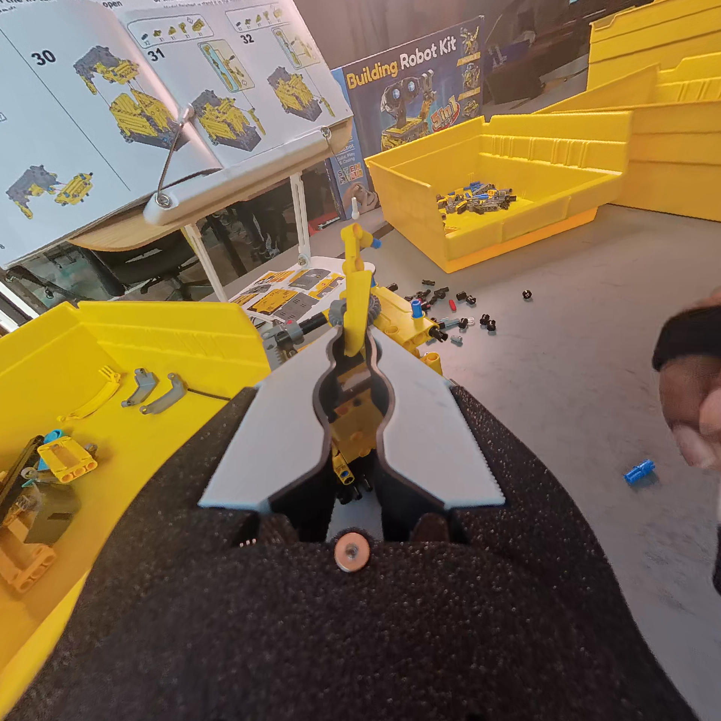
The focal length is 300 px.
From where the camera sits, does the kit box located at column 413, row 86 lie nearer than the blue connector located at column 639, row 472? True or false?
False
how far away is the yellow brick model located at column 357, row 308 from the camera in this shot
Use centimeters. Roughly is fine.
14 cm
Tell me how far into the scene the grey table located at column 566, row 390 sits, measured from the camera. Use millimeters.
210 mm
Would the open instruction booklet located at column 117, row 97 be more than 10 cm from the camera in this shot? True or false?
True
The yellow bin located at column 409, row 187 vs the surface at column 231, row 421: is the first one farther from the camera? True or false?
True
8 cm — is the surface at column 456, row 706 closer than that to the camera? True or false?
True
